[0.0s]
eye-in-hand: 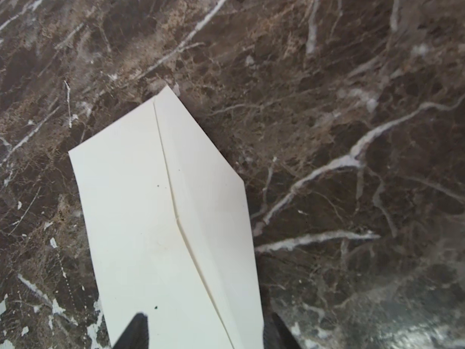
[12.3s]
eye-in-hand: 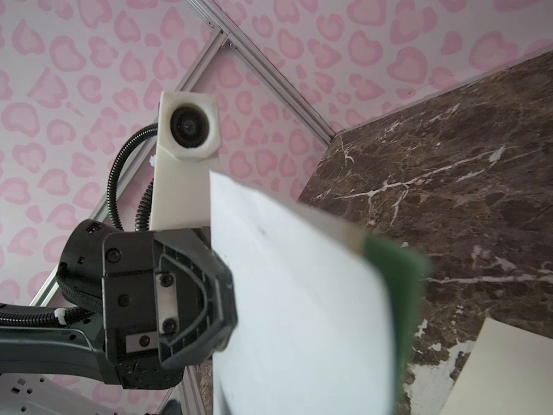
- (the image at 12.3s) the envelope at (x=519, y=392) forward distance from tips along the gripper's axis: 0.073 metres
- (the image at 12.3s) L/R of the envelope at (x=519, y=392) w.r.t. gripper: Right
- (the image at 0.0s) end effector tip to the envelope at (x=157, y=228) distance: 0.123 metres
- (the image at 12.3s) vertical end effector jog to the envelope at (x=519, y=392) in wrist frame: 0.108 metres down
